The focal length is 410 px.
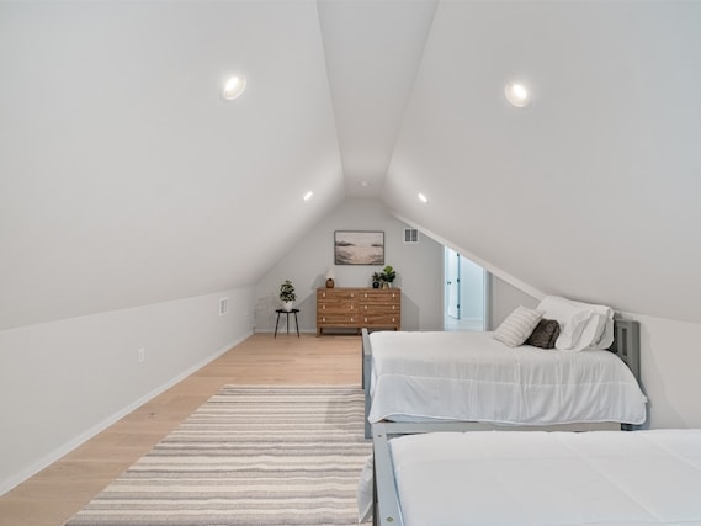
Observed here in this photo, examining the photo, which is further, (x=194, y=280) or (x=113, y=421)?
(x=194, y=280)

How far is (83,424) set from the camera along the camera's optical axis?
282 centimetres

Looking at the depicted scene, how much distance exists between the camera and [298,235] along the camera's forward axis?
6721 millimetres

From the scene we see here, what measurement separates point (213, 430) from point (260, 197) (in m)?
1.95

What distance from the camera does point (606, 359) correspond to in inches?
107

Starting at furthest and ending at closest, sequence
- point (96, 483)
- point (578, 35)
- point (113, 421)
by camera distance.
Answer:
point (113, 421) → point (96, 483) → point (578, 35)

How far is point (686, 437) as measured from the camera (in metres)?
1.48

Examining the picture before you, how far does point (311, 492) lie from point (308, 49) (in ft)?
7.94

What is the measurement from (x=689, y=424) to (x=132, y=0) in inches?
134

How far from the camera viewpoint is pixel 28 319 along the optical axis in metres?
2.34

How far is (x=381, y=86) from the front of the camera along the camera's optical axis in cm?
295

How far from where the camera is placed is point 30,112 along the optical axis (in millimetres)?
1387

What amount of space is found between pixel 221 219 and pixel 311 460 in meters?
1.97

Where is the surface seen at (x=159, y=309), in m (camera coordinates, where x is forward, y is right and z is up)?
(3.85, -1.75, -0.43)

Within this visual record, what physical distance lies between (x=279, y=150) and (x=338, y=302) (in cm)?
384

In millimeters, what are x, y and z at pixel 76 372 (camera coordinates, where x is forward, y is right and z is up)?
(2760, -1786, -717)

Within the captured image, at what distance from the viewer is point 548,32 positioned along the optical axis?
1.47 m

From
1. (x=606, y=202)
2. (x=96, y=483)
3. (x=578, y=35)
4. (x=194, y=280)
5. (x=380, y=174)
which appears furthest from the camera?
(x=380, y=174)

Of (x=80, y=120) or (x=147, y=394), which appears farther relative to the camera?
(x=147, y=394)

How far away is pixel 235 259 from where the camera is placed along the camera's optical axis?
4.73 metres

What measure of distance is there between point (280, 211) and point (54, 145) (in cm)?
305

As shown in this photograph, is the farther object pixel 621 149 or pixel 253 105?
pixel 253 105

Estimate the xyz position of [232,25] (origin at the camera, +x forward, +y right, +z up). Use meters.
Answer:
(1.78, -0.50, 1.02)
